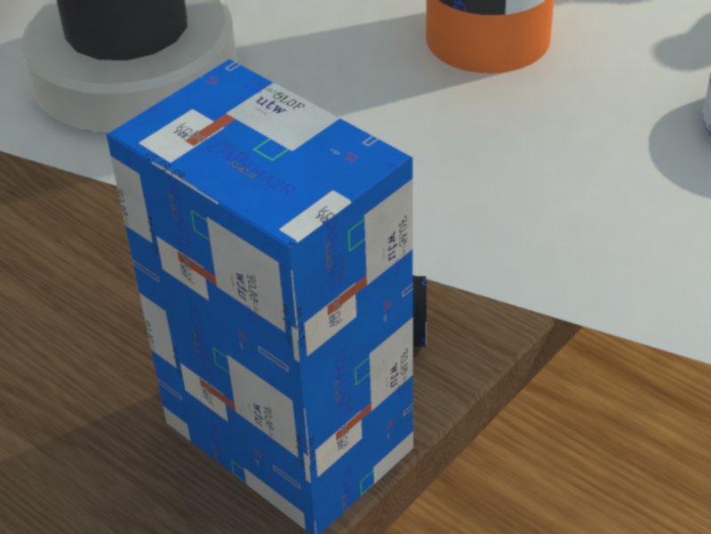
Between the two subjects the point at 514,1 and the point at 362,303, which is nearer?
the point at 362,303

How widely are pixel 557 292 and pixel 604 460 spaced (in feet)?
2.72

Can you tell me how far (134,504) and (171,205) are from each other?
0.503ft

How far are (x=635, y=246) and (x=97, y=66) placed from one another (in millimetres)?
310

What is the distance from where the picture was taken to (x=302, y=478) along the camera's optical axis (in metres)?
0.51

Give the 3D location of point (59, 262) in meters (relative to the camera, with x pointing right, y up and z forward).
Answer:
(-0.151, 0.002, 0.654)

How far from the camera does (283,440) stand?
50.0cm

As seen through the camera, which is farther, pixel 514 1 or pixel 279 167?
pixel 514 1

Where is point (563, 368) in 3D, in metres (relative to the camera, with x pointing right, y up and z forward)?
(0.244, -0.119, 1.511)

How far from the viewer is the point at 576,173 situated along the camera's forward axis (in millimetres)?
691

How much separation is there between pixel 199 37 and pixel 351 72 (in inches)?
3.67

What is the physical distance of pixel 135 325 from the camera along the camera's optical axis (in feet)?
2.04

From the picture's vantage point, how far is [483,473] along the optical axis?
140.6 cm

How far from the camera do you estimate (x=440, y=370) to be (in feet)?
1.95

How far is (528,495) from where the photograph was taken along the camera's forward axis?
1383 millimetres

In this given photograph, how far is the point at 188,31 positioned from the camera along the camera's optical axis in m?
0.74

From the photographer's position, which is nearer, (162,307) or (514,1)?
(162,307)
